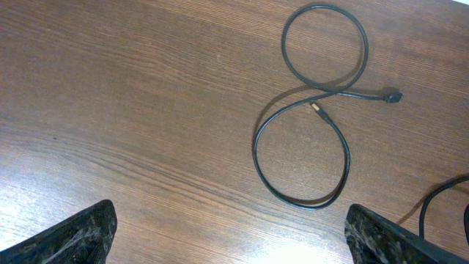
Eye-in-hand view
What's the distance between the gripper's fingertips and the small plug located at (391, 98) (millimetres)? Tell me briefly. Looks like 377 mm.
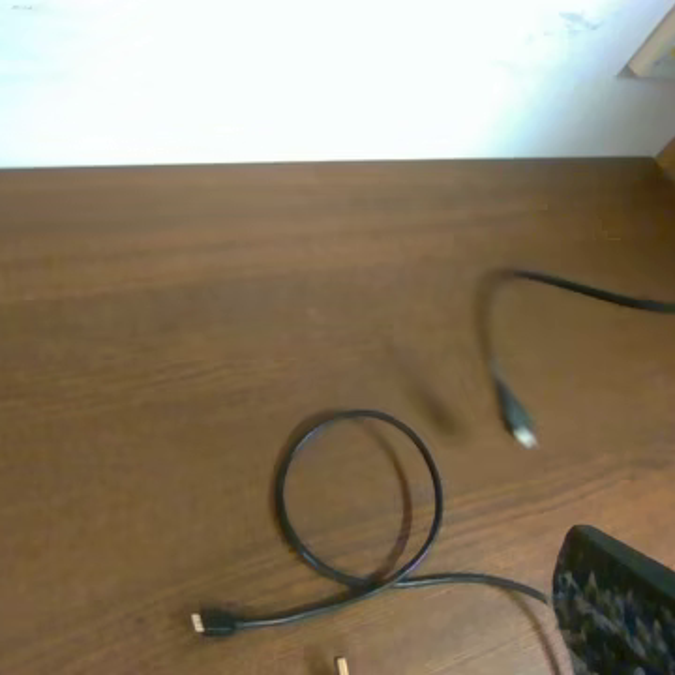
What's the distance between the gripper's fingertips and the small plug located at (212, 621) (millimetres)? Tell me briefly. Looks like 317 mm.
